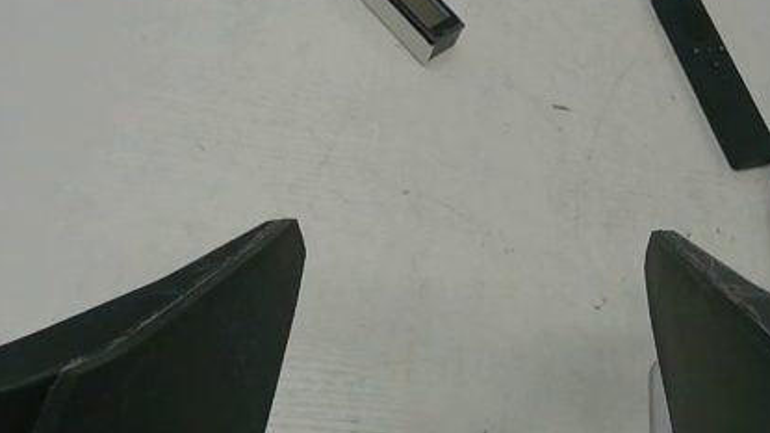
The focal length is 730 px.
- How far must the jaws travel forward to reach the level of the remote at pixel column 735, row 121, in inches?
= 10.1
